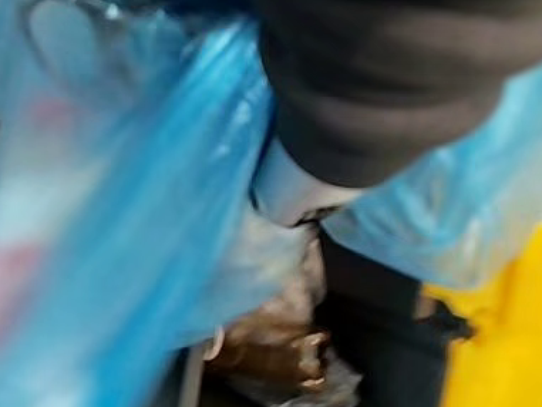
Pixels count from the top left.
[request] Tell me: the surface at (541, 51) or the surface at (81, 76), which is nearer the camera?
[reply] surface at (541, 51)
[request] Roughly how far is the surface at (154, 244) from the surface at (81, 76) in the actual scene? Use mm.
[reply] 41
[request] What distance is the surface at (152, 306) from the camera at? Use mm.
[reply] 108
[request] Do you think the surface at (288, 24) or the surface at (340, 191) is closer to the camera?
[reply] surface at (288, 24)
